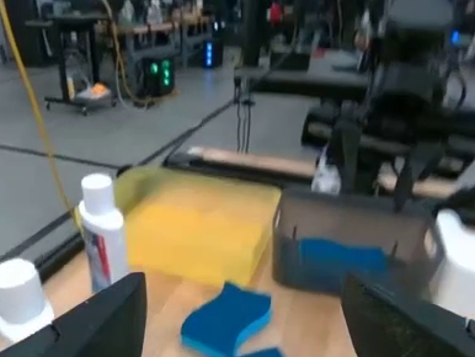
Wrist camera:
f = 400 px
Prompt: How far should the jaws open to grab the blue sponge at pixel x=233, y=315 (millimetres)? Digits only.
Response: 61

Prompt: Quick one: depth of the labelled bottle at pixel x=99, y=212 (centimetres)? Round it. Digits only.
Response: 35

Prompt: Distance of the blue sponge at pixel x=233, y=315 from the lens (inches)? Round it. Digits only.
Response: 17

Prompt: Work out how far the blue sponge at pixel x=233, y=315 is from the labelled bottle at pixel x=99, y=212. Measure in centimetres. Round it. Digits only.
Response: 19

